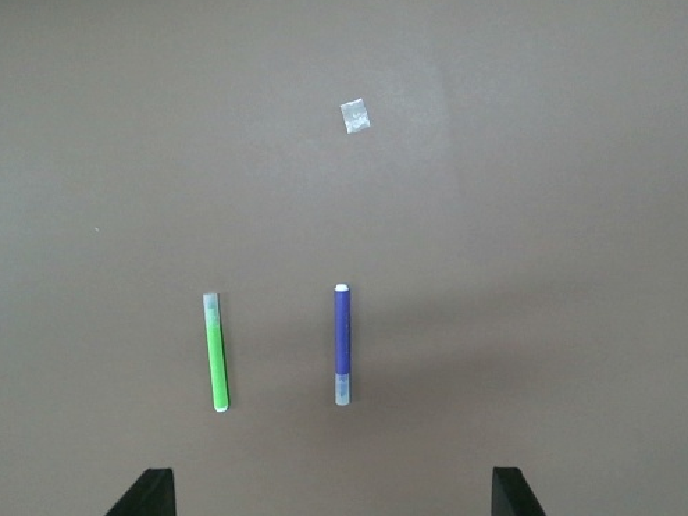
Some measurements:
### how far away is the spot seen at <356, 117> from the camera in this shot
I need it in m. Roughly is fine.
0.56 m

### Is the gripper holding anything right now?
No, nothing.

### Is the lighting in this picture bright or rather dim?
The lighting is rather dim and soft, with faint shadows on the surface.

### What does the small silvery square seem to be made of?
It looks like shiny foil or metallic tape.

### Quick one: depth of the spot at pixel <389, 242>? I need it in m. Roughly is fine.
0.57 m

